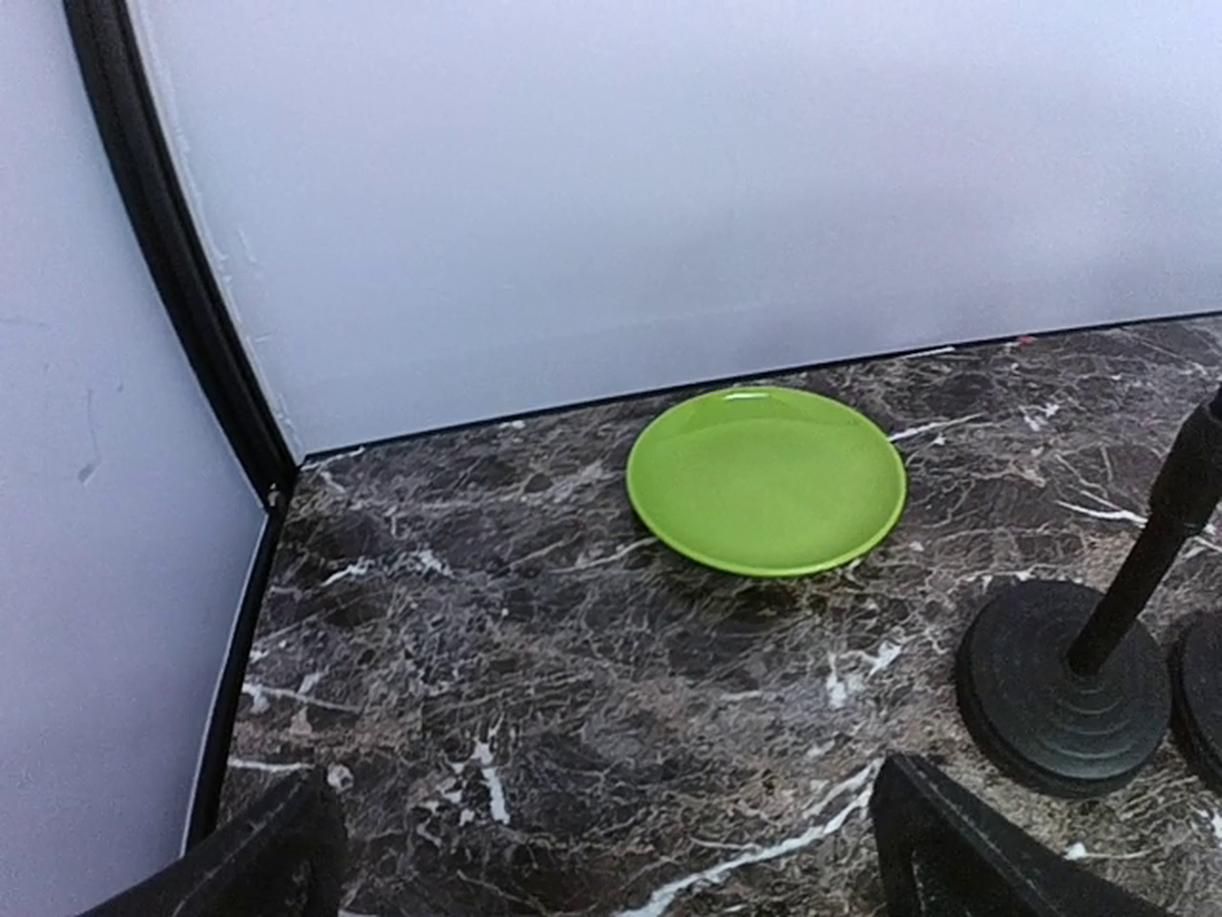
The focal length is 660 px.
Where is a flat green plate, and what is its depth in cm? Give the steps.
Location: (766, 478)
Opposite edges: (625, 482), (907, 482)
Span in pixels = 907 - 625 = 282 px
Actual span ≈ 15.2 cm
Distance = focal length * actual span / span in pixels = 660 * 15.2 / 282 = 35.6 cm
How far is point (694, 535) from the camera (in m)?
0.324
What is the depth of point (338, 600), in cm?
32.8
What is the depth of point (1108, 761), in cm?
18.6
